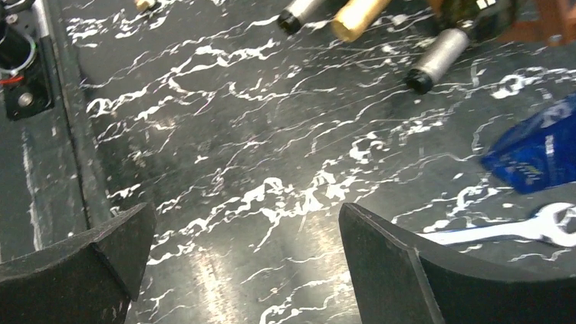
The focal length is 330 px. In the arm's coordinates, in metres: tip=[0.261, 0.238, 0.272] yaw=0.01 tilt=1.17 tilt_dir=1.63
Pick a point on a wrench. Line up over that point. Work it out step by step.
Wrench: pixel (541, 228)
Going straight down, the gripper lands at: (271, 245)
Offset right in the image: about 0.294 m
Offset up in the image: about 0.011 m
Image right, in the arm's axes = (cos(yaw), sin(yaw)) = (cos(0.01), sin(0.01)) = (1.000, 0.010)
Image up, in the arm's axes = (-sin(yaw), cos(yaw)) = (-0.010, 1.000)
Move = offset right * image right + offset up * image up = 0.294 * (1.000, 0.010) + 0.011 * (-0.010, 1.000) = (0.294, 0.014) m
New position = tip + move = (0.261, 0.238) + (0.294, 0.014) = (0.555, 0.252) m
Length of the move = sqrt(0.294^2 + 0.014^2) = 0.294 m
Lined up before moving (within 0.02 m)? 0.294 >= 0.02, so no
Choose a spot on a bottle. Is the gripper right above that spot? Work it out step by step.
Bottle: pixel (484, 1)
Going straight down, the gripper lands at: (271, 245)
Offset right in the image: about 0.225 m
Offset up in the image: about 0.228 m
Image right, in the arm's axes = (cos(yaw), sin(yaw)) = (cos(0.01), sin(0.01)) = (1.000, 0.010)
Image up, in the arm's axes = (-sin(yaw), cos(yaw)) = (-0.010, 1.000)
Move = offset right * image right + offset up * image up = 0.225 * (1.000, 0.010) + 0.228 * (-0.010, 1.000) = (0.223, 0.230) m
New position = tip + move = (0.261, 0.238) + (0.223, 0.230) = (0.484, 0.468) m
Length of the move = sqrt(0.223^2 + 0.230^2) = 0.320 m
Lined up (within 0.02 m)? 0.320 >= 0.02, so no
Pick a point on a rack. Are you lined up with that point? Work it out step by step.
Rack: pixel (552, 30)
Going straight down, the gripper lands at: (271, 245)
Offset right in the image: about 0.287 m
Offset up in the image: about 0.195 m
Image right, in the arm's axes = (cos(yaw), sin(yaw)) = (cos(0.01), sin(0.01)) = (1.000, 0.010)
Image up, in the arm's axes = (-sin(yaw), cos(yaw)) = (-0.010, 1.000)
Move = offset right * image right + offset up * image up = 0.287 * (1.000, 0.010) + 0.195 * (-0.010, 1.000) = (0.285, 0.198) m
New position = tip + move = (0.261, 0.238) + (0.285, 0.198) = (0.546, 0.436) m
Length of the move = sqrt(0.285^2 + 0.198^2) = 0.347 m
Lined up (within 0.02 m)? 0.347 >= 0.02, so no
